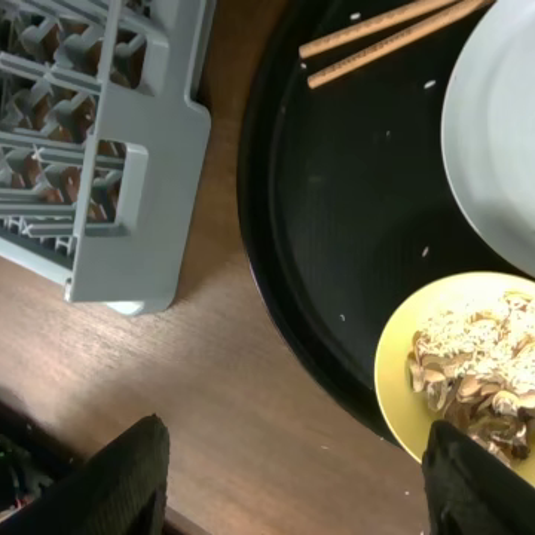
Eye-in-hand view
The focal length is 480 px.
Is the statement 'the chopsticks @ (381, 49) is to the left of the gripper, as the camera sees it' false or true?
false
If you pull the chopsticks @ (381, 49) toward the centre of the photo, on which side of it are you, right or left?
left
